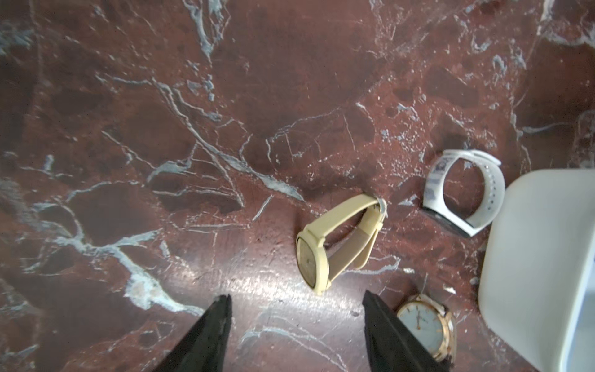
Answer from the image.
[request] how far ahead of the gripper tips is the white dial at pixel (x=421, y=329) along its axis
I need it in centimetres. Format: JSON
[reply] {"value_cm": 3.3}
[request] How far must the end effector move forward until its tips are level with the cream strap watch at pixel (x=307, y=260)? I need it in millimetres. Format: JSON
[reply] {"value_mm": 40}
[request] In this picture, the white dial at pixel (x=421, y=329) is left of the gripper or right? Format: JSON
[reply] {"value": "right"}
